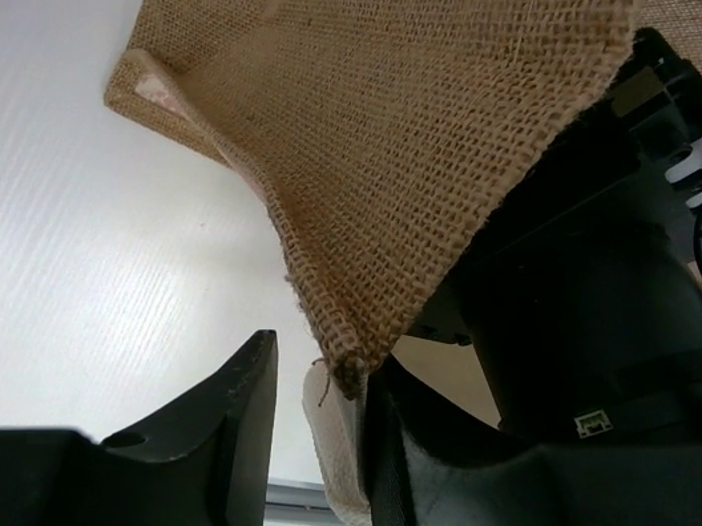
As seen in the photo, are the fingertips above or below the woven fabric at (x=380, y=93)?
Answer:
Below.
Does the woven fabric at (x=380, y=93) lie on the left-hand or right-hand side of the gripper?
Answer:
Right.
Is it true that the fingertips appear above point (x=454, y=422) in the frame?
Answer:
Yes.
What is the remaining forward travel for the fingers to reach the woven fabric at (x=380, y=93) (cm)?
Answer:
4.2 cm.
